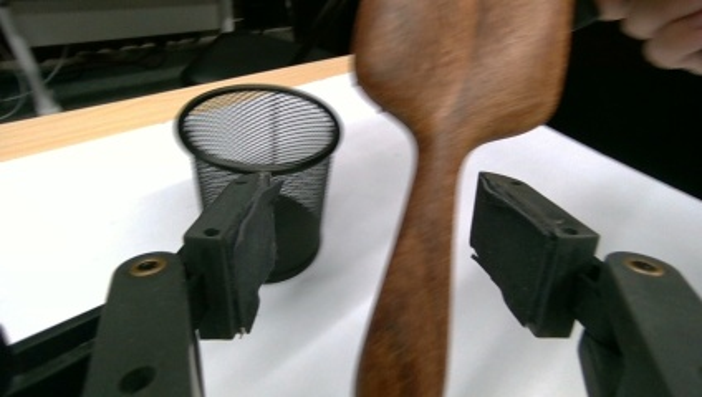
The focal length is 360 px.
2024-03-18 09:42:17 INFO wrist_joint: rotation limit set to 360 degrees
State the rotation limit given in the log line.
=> 360 degrees
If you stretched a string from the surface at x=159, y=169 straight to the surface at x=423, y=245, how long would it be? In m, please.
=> 0.265 metres
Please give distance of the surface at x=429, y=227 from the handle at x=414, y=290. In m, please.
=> 0.021 metres
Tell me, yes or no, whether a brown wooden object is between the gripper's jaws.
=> Yes, it is
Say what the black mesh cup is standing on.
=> A white surface
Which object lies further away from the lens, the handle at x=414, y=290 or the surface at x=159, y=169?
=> The surface at x=159, y=169
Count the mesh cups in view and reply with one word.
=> One
